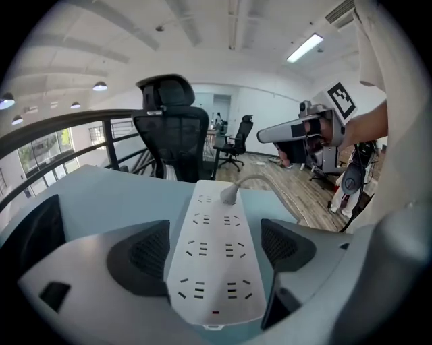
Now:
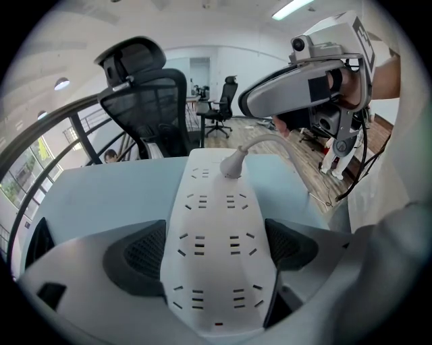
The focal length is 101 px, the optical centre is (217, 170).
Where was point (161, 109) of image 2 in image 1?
[182, 136]
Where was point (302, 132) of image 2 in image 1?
[313, 170]
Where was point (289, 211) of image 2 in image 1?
hidden
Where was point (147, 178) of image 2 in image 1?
[165, 194]
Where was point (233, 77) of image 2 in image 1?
[250, 116]
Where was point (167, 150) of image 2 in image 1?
[181, 174]
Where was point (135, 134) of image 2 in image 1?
[156, 154]
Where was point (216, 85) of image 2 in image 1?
[234, 122]
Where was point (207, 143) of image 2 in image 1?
[219, 174]
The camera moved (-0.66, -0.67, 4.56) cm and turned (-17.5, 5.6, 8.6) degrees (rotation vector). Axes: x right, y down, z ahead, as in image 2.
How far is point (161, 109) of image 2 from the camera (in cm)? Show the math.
In image 1: (182, 136)
Lens distortion: too large to triangulate
Depth: about 41.5 cm
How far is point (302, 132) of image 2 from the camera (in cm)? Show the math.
In image 1: (313, 170)
Lens distortion: too large to triangulate
Depth: about 254.7 cm
